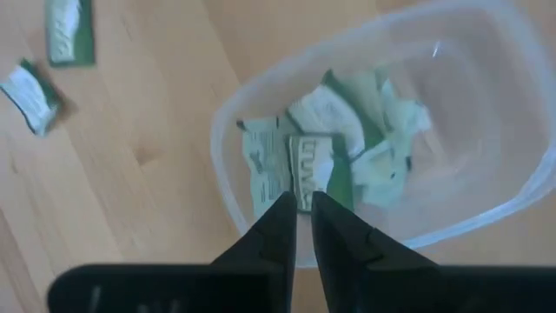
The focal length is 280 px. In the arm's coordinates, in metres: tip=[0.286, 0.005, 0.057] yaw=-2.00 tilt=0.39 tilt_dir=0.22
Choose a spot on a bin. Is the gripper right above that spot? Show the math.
Bin: pixel (486, 113)
Where the gripper would land: (322, 181)
Error right in the picture ≈ 0.090 m
Error up in the picture ≈ 0.040 m
Picture right, in the arm's axes = (cos(yaw), sin(yaw)) = (cos(-2.00), sin(-2.00)) = (-0.416, -0.909)
Picture up, in the arm's axes = (-sin(yaw), cos(yaw)) = (0.909, -0.416)
Move = error right × picture right + error up × picture up = 0.090 × (-0.416, -0.909) + 0.040 × (0.909, -0.416) = (-0.001, -0.098) m
Target = tip + move = (0.286, 0.005) + (-0.001, -0.098) = (0.285, -0.093) m
Length of the move = √((-0.001)² + (-0.098)²) = 0.098 m
Lined up (within 0.02 m)? 0.098 ≥ 0.02, so no
